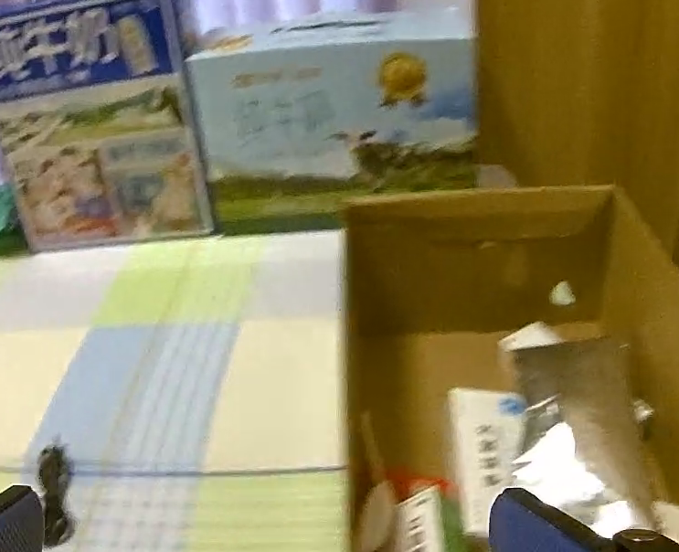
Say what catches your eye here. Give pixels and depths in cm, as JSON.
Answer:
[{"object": "cardboard box", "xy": [474, 268], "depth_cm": 53.5}]

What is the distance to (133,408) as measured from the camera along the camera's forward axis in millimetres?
525

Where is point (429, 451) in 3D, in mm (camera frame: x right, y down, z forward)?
(65, 122, 468)

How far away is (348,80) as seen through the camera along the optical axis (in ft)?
2.092

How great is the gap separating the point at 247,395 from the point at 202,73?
0.314 meters

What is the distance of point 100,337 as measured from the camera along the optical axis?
606 millimetres

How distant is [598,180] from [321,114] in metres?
0.409

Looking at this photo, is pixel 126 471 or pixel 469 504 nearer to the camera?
pixel 469 504

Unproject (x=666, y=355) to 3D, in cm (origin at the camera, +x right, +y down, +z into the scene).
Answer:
(21.9, 4.9, 42.0)

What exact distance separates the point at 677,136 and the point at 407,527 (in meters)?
0.699

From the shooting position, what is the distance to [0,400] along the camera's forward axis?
54.0cm

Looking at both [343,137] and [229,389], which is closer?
[229,389]

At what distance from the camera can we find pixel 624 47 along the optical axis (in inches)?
29.73

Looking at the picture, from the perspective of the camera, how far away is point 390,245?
1.717 ft

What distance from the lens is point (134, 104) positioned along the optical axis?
0.651 metres

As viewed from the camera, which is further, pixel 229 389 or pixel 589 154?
pixel 589 154

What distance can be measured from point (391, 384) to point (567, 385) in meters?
0.154

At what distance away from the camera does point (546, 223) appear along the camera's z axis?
1.679ft
